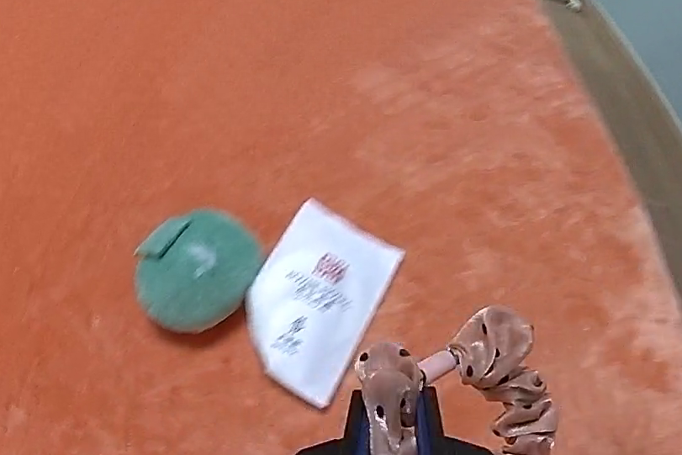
Compute the depth of the white printed packet in camera coordinates. Reply in plain English.

Somewhere near 27.8 cm.

Depth to the orange plush bed cover, please. Reply in plain English.

Roughly 34.8 cm from the viewpoint.

What's the minimum gripper opening that fits around the white printed packet? Reply in plain English.

Around 6.7 cm across.

camera to the pink polka-dot scrunchie distance pls
Reply in plain English.

I'd estimate 13.5 cm.

